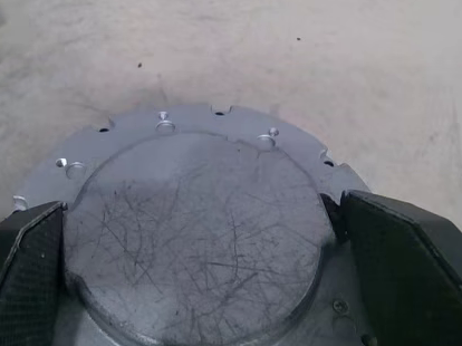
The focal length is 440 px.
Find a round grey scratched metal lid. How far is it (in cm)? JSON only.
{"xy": [212, 324], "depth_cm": 8.1}
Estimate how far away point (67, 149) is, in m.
0.12
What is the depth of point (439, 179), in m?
0.15
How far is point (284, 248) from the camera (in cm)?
9.1
